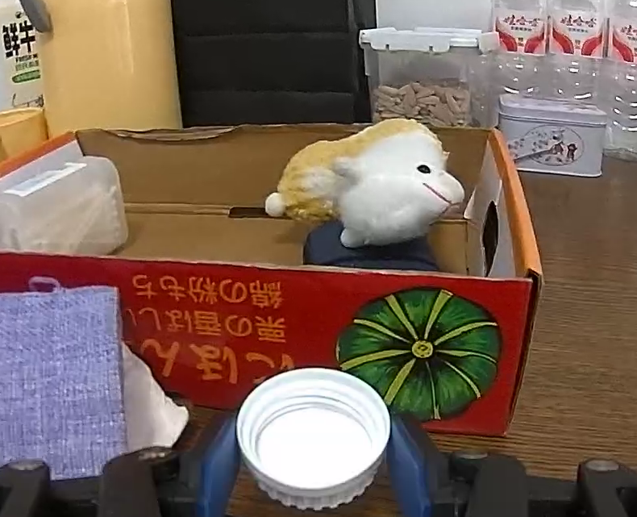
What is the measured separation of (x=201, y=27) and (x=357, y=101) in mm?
191

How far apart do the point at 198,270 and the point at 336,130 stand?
226mm

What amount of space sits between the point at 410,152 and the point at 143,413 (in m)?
0.183

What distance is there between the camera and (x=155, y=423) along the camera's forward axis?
21.0 cm

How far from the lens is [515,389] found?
209 millimetres

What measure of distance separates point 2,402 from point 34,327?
0.102 feet

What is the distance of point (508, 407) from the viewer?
21.2 centimetres

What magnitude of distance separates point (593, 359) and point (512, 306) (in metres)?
0.105

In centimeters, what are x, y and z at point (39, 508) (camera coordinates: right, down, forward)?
(-4.2, 3.7, 7.7)

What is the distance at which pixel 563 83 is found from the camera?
1.872ft

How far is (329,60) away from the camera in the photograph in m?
0.577

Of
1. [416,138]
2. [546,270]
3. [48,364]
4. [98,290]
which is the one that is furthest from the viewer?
[546,270]

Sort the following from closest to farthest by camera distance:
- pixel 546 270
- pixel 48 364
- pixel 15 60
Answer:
pixel 48 364 < pixel 546 270 < pixel 15 60

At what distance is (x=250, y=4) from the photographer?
1.910ft

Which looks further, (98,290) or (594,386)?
(594,386)

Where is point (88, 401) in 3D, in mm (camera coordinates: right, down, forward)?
(-75, 46, 182)

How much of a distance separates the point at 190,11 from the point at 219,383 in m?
0.502

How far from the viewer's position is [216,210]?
453 millimetres

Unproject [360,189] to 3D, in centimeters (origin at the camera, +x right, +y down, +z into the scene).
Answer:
(2.0, -3.3, 28.7)

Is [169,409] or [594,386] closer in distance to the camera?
[169,409]

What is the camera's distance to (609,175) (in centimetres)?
53.7

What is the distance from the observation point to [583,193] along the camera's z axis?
1.594 ft

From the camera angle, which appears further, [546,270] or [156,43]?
[156,43]
